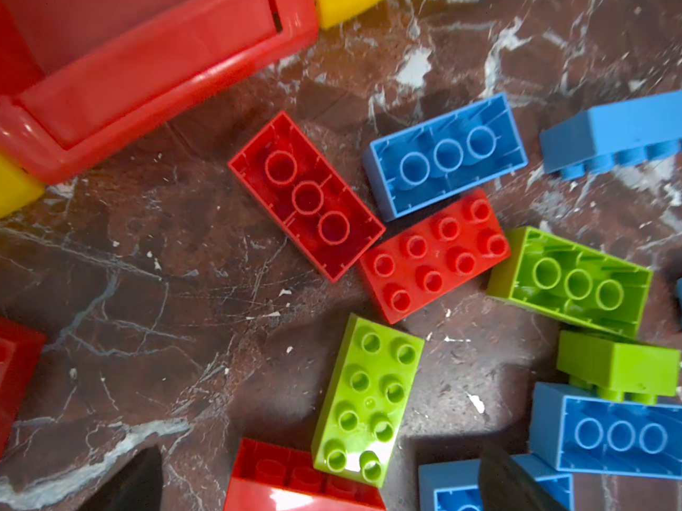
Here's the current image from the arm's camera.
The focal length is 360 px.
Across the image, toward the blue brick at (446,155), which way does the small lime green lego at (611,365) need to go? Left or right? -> Left.
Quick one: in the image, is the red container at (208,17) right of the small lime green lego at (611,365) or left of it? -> Left.
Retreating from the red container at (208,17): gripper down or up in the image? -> Down.
